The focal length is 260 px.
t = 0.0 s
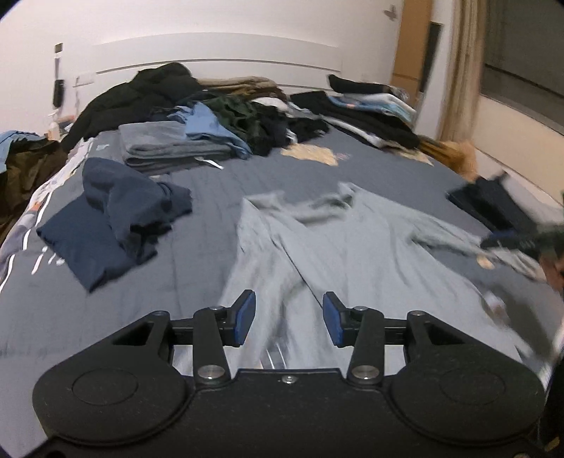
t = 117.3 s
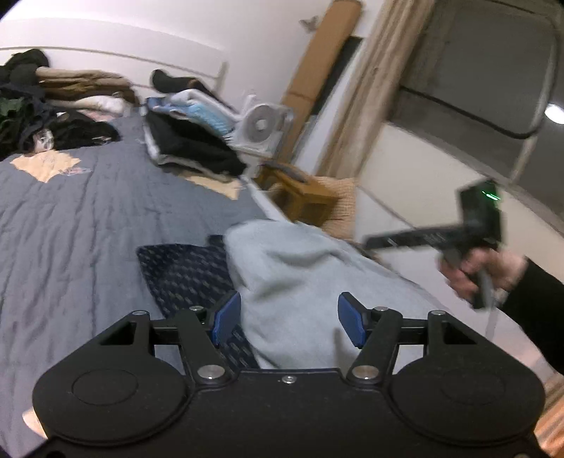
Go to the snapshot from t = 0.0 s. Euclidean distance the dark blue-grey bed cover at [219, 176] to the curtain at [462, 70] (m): 1.75
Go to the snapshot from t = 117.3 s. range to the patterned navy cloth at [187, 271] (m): 0.36
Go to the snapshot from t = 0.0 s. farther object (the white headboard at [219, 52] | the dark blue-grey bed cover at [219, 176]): white headboard
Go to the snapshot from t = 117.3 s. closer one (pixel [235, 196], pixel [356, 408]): pixel [356, 408]
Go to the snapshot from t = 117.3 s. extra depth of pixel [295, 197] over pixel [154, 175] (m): 0.60
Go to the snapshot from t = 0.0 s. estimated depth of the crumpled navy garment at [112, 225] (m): 0.37
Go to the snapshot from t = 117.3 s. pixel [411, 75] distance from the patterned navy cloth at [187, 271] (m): 1.53
